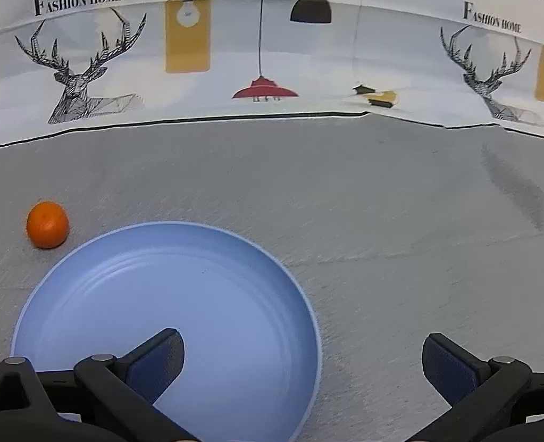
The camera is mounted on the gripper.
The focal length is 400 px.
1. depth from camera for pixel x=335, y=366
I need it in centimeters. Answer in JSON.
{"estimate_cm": 25.1}
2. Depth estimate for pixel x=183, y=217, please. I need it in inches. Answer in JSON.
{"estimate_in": 13.4}
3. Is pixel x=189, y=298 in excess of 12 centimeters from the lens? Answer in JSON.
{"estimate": true}
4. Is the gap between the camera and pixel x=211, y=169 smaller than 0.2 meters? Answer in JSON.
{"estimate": false}
